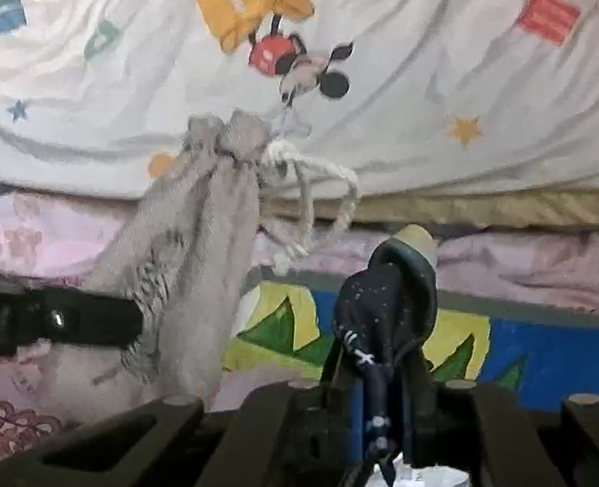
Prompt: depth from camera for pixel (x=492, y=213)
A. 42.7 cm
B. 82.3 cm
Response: A

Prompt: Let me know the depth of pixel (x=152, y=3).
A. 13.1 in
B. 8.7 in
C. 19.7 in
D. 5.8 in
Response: C

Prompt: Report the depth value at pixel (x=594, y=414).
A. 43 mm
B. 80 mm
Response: B

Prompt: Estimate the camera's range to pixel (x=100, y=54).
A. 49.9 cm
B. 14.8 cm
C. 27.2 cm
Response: A

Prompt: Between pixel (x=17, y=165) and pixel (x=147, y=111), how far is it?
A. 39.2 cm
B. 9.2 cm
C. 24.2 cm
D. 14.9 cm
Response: D

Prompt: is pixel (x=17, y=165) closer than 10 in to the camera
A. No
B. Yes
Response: A

